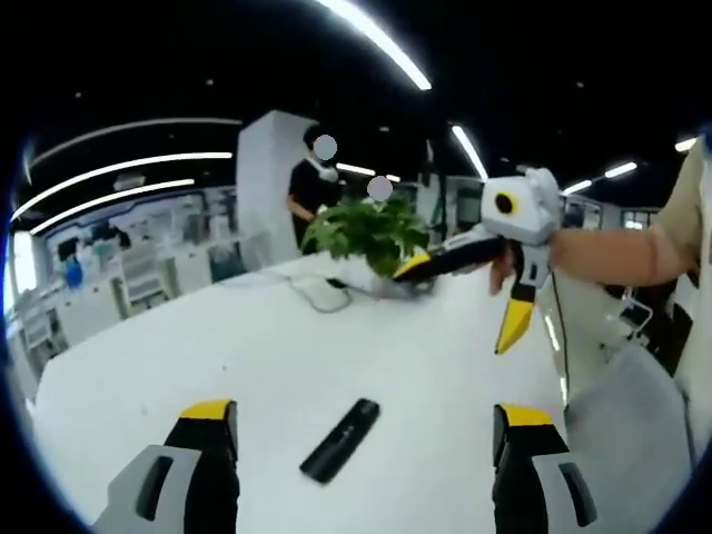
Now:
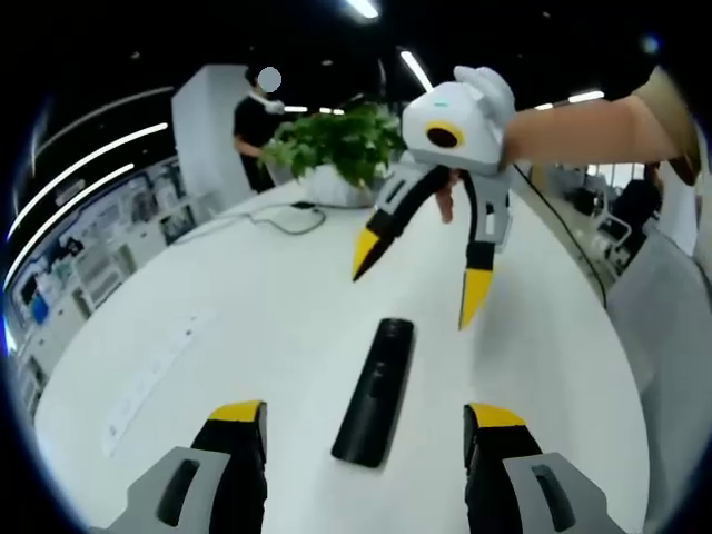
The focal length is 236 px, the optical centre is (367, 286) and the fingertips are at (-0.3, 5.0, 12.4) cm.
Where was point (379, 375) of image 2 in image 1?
[345, 433]
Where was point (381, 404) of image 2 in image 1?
[340, 449]
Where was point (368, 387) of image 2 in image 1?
[335, 438]
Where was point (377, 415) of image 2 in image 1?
[336, 455]
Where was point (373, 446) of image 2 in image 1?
[326, 471]
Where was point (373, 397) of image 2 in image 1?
[336, 444]
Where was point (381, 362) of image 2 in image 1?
[349, 426]
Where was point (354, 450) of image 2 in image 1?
[315, 470]
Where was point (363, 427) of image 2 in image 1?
[324, 459]
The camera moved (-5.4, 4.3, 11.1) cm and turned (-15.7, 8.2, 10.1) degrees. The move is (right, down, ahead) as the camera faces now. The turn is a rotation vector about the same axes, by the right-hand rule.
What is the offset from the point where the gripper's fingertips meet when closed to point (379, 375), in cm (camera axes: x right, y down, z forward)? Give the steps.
Same point in image 1: (345, 433)
Lens distortion: large, but it has little effect on this depth
With the camera's turn undone = (345, 433) rotated by (15.7, -8.2, -10.1) degrees = (333, 360)
Parallax in x = 333 − 379 = -46 px
Pixels from centre = 333 − 367 = -34 px
Depth = (focal length × move right − pixels from centre × move ahead) ÷ parallax = (236 × (-5.4) − (-34) × 11.1) ÷ (-46) = (-1274.4 − (-377.4)) ÷ (-46) = -897 ÷ (-46) = 19.5 cm
Right of the camera ≈ 1.1 cm
Down from the camera ≈ 7.7 cm
From the fingertips = (right, down, depth) − fingertips = (1.1, 7.7, 19.5) − (-0.3, 5.0, 12.4) = (1.4, 2.7, 7.1) cm
Between the fingers? no
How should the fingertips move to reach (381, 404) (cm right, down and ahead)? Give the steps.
Same point in image 1: (340, 449)
Lens distortion: large, but it has little effect on this depth
With the camera's turn undone = (340, 449) rotated by (15.7, -8.2, -10.1) degrees = (332, 374)
Parallax in x = 332 − 381 = -49 px
Pixels from centre = 332 − 367 = -35 px
Depth = (focal length × move right − pixels from centre × move ahead) ÷ parallax = (236 × (-5.4) − (-35) × 11.1) ÷ (-49) = (-1274.4 − (-388.5)) ÷ (-49) = -885.9 ÷ (-49) = 18.1 cm
Right of the camera ≈ 1.1 cm
Down from the camera ≈ 10.0 cm
From the fingertips = (right, down, depth) − fingertips = (1.1, 10.0, 18.1) − (-0.3, 5.0, 12.4) = (1.4, 5.0, 5.7) cm
Between the fingers? no
